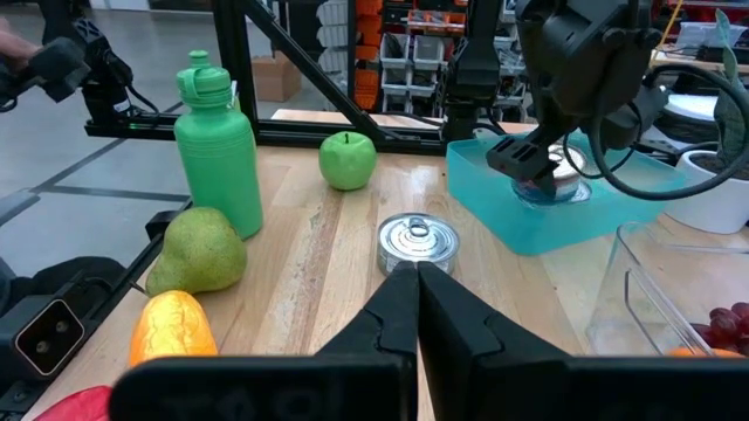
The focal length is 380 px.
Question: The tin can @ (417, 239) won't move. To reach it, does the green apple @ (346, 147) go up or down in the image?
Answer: down

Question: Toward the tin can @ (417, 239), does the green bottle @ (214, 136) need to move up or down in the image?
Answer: down

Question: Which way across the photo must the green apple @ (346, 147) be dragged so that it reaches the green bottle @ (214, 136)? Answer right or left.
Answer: left

